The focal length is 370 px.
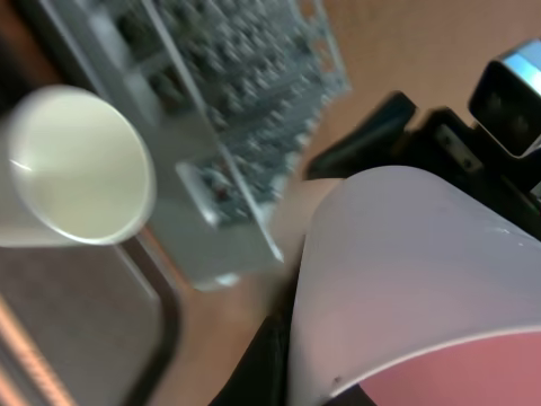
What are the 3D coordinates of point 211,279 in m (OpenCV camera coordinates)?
(-0.055, 0.071, 0.346)

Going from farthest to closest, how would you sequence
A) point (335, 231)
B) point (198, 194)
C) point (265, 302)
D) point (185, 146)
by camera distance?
1. point (265, 302)
2. point (198, 194)
3. point (185, 146)
4. point (335, 231)

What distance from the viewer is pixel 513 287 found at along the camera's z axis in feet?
0.208

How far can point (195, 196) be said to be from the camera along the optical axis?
11.78 inches

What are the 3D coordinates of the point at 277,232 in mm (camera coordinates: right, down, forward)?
(11, 44, 541)

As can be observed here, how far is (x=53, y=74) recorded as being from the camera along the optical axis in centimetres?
26.9

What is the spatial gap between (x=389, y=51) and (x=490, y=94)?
0.661 metres

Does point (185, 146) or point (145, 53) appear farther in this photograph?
point (185, 146)

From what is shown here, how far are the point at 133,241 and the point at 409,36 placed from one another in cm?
70.4

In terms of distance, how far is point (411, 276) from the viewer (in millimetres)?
73

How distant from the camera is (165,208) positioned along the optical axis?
1.018ft

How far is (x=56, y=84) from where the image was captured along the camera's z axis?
26.9cm

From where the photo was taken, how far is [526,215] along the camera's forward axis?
19.1 cm

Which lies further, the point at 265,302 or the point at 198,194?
the point at 265,302

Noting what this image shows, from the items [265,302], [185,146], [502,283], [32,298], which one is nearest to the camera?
[502,283]

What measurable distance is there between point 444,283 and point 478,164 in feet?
0.578

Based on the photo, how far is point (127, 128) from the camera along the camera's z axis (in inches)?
8.21

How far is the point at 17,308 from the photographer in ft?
0.722

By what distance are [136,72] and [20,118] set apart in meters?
0.113

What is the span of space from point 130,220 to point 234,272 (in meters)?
0.151

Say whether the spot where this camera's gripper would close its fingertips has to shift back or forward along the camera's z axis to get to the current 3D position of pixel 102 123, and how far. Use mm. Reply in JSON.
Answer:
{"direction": "forward", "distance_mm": 103}

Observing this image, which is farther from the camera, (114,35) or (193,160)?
(193,160)

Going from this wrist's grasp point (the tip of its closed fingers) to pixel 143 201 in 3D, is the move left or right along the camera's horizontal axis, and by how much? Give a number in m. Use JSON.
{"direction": "left", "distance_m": 0.074}

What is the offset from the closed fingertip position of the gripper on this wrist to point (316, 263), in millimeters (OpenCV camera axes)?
(9, -18, 3)

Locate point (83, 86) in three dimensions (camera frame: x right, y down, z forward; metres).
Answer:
(-0.137, -0.086, 0.273)

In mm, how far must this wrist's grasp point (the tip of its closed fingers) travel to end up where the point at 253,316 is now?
357
